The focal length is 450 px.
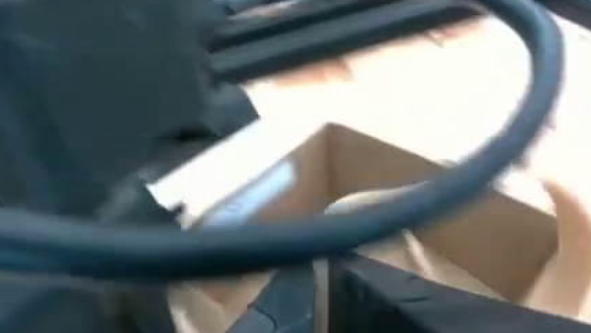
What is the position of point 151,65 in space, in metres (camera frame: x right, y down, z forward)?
(-0.030, -0.021, 0.092)

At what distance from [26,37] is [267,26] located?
306 millimetres

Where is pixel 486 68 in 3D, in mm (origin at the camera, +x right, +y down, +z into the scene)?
(134, -68, 325)

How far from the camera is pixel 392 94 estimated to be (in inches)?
12.38

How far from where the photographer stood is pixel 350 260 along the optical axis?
0.085m

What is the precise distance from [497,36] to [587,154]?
5.63 inches

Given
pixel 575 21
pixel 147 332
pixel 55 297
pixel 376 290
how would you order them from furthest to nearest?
pixel 575 21, pixel 147 332, pixel 55 297, pixel 376 290

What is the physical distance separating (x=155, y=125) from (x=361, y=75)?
0.871 feet

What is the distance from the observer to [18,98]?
3.02 inches

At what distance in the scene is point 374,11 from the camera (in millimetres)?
377

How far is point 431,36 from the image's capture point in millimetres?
371

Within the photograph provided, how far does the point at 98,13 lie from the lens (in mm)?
84

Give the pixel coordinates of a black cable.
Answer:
[408,201]

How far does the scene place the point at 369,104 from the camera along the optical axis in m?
0.309

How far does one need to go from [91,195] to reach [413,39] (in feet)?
1.098

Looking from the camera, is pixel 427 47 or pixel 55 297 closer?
pixel 55 297

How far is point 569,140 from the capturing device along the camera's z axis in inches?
10.11

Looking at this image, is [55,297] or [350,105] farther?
[350,105]
